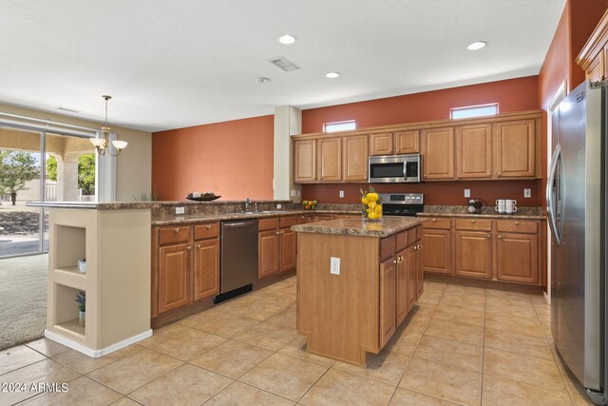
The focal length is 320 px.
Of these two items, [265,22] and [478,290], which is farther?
[478,290]

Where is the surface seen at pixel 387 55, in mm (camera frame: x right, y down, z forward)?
(975, -1727, 3807)

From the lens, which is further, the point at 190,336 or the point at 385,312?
the point at 190,336

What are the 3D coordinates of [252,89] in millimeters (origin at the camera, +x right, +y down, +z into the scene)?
(-803, -1753, 5035)

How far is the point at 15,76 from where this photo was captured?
4.38 meters

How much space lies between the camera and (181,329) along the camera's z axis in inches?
112

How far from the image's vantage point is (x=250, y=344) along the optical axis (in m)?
2.54

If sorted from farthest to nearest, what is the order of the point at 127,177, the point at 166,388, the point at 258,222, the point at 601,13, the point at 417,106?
1. the point at 127,177
2. the point at 417,106
3. the point at 258,222
4. the point at 601,13
5. the point at 166,388

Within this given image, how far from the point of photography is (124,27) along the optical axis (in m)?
3.15

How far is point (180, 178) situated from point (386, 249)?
6.61m

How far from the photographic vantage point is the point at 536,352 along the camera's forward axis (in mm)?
2396

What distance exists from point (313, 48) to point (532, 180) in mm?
3295

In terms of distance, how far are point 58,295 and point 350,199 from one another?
4.22m

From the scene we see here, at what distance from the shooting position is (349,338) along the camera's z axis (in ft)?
7.37

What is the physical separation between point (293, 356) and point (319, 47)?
3.11m

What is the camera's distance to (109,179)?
718 cm

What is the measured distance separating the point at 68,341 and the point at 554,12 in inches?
195

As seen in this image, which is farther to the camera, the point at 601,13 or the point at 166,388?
the point at 601,13

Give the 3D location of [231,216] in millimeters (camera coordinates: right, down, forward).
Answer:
(-821, 150, 3668)

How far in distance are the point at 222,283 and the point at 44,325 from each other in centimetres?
156

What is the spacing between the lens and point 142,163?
798 centimetres

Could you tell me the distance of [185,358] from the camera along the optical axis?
2.30 m

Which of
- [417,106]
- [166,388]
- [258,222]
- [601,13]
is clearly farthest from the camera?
[417,106]
